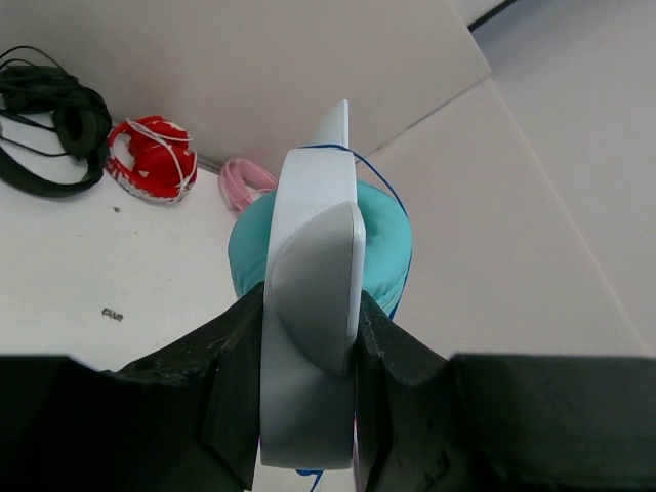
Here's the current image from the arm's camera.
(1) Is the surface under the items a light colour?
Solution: Yes, the surface is a pale, whitish colour.
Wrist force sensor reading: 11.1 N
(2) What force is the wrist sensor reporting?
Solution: The wrist force sensor is reporting 11.1 N.
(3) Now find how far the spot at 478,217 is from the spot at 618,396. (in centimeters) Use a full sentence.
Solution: The distance separating the spot at 618,396 and the spot at 478,217 is roughly 85.7 centimetres.
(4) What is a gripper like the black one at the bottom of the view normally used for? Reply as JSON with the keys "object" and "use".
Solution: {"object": "gripper", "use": "grasping and holding things"}
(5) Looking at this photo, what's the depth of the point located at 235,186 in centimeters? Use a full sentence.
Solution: Looking through the camera, the point located at 235,186 is about 80.9 centimetres away.
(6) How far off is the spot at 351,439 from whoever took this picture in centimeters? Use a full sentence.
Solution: The spot at 351,439 lies at roughly 11.7 centimetres from the camera.
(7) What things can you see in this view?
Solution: I can see black gripper fingers, a smooth white piece between them, a rounded teal item with a blue cord, a red patterned item with white cord, a dark green bundle with black cords, and a small pink item.
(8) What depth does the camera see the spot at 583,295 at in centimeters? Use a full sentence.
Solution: The camera is separated from the spot at 583,295 by 71.1 centimetres.
